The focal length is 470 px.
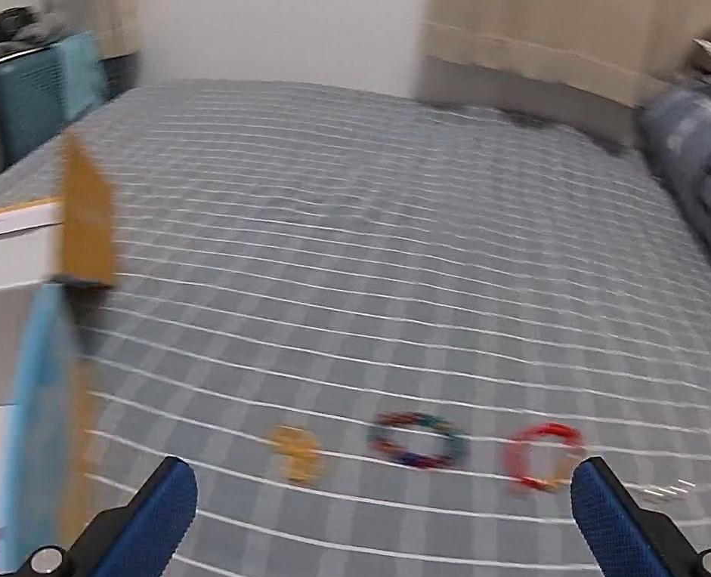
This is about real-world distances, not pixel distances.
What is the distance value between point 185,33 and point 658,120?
1.266 meters

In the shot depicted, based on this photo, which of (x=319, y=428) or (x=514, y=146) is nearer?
(x=319, y=428)

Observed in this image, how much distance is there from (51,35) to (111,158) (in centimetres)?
50.3

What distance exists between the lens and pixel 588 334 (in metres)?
0.487

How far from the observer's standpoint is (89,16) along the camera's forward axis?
1.025 metres

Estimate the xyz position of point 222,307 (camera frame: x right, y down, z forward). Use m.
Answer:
(-0.140, 0.018, 0.478)

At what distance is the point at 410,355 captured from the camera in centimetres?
43.6

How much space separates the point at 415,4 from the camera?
994mm

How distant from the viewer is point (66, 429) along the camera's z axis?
0.264 metres

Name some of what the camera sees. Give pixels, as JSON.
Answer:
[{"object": "red bracelet", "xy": [543, 455]}, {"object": "multicoloured bracelet", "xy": [418, 440]}]

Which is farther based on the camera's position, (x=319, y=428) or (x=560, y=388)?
(x=560, y=388)

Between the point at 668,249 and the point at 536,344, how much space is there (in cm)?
47.2

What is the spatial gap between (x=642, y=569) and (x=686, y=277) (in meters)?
0.765

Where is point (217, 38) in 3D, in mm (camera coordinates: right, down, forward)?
(-393, -705, 1130)

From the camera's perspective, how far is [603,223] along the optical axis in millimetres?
766

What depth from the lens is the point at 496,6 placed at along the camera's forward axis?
88.7 cm

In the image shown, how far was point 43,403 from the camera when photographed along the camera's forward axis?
0.232 metres

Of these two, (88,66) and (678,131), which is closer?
(678,131)
